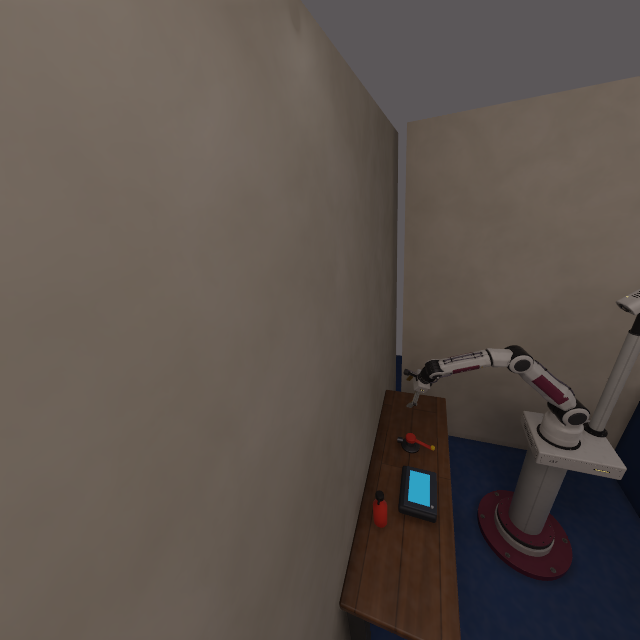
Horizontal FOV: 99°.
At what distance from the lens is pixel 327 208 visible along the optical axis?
653 millimetres

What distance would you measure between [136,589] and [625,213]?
225.8 centimetres

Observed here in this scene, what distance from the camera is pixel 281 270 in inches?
18.19

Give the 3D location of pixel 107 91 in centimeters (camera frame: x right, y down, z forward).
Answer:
(-16.1, -17.3, 20.4)

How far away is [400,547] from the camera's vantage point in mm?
1103

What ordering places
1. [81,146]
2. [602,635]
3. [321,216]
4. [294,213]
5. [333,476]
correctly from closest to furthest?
[81,146]
[294,213]
[321,216]
[333,476]
[602,635]

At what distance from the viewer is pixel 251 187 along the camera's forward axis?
37.3cm

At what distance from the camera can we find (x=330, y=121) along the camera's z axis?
0.640m

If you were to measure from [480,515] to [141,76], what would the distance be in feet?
8.151

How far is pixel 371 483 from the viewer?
4.441ft

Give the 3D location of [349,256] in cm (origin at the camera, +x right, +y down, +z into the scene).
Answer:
(9.4, -20.3, 86.0)

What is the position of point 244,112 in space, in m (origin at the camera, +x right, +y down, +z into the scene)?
(-0.098, -0.270, 0.350)

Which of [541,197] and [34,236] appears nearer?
[34,236]

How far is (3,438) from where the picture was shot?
162 millimetres

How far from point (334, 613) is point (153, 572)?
3.400 ft

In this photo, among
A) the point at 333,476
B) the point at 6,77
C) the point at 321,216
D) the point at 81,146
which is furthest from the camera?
the point at 333,476

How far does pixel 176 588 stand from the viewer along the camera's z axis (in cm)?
28.9

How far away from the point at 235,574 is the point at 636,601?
7.588 feet

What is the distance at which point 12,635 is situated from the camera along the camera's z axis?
0.171 meters

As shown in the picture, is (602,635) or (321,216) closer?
(321,216)

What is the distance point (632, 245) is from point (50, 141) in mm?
2272

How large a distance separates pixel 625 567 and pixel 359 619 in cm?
166.8

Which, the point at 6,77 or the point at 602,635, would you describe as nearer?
the point at 6,77
